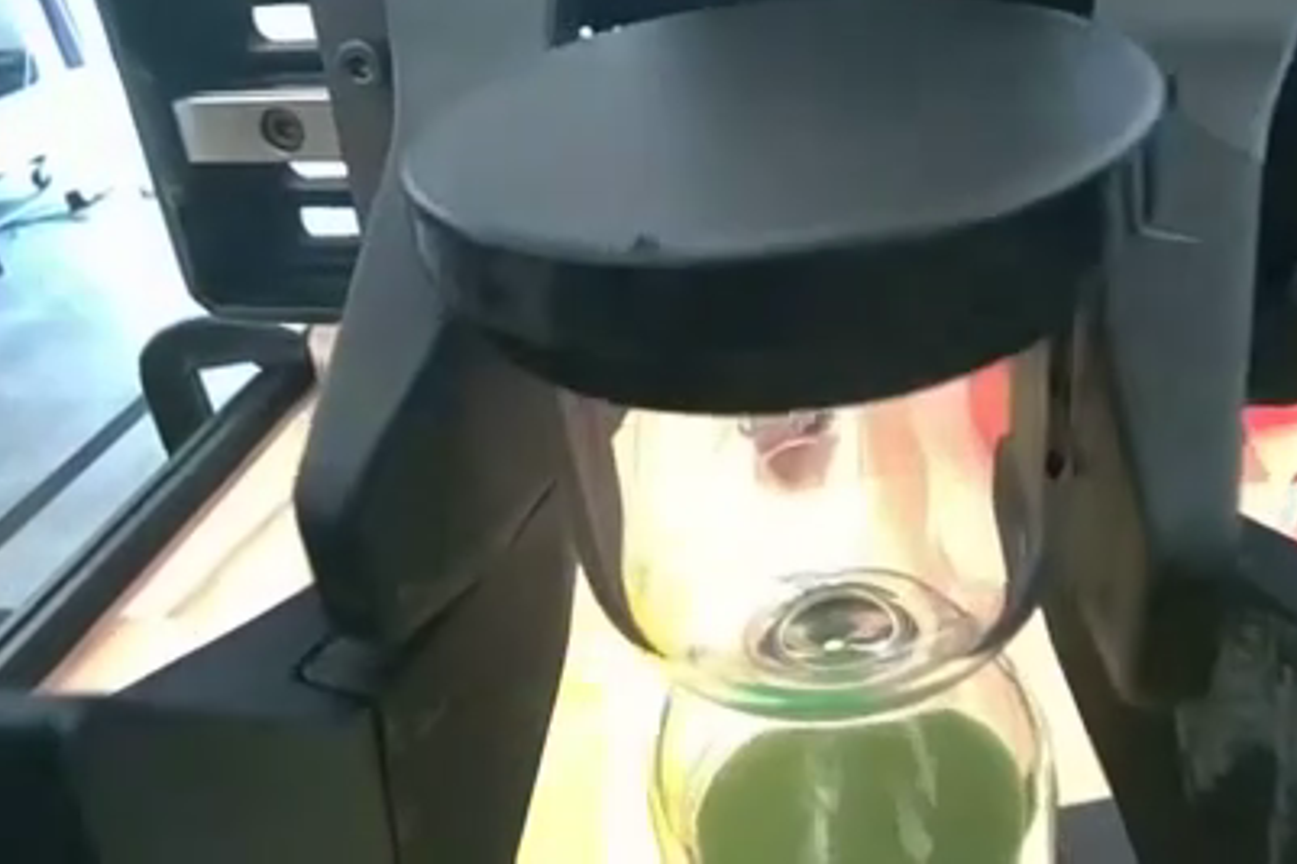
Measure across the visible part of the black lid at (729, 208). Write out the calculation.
Real size ≈ 4.3 cm
Edges: (419, 231), (1099, 182)
Size in the image = √((1099 − 419)² + (231 − 182)²) = 682 px
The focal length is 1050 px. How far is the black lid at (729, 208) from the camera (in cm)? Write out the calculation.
Depth = focal length × real size / size in the image = 1050 × 4.3 / 682 = 6.6 cm
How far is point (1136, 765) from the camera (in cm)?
8.3
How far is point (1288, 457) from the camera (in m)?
0.441
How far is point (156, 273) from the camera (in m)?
3.210
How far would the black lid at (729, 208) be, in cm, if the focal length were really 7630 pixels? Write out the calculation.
Depth = focal length × real size / size in the image = 7630 × 4.3 / 682 = 48.1 cm
